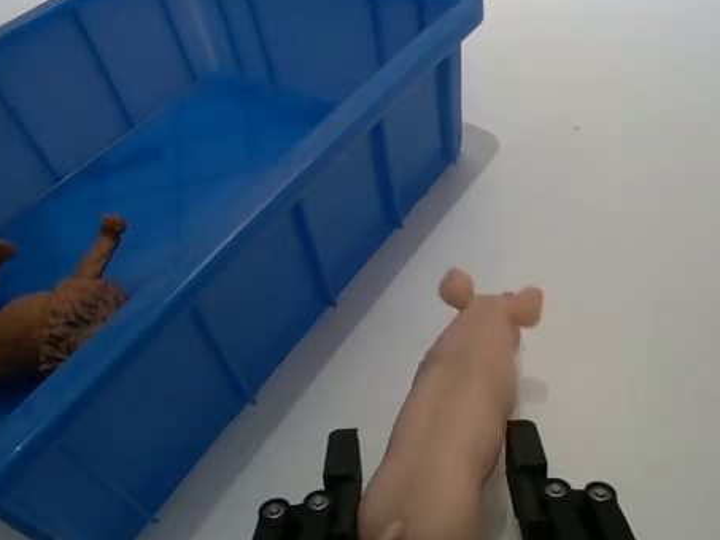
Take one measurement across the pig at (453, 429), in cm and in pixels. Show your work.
Physical span ≈ 2.9 cm
Edge pixels: (398, 416), (503, 442)
Span in the image = √((503 - 398)² + (442 - 416)²) = 108 px
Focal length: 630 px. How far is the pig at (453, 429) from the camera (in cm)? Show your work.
Distance = focal length × physical span / span in the image = 630 × 2.9 / 108 = 16.9 cm
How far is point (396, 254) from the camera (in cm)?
25.5
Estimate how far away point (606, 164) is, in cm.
28.1
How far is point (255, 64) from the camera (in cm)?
33.0
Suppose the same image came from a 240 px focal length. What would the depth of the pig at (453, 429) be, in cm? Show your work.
Distance = focal length × physical span / span in the image = 240 × 2.9 / 108 = 6.4 cm
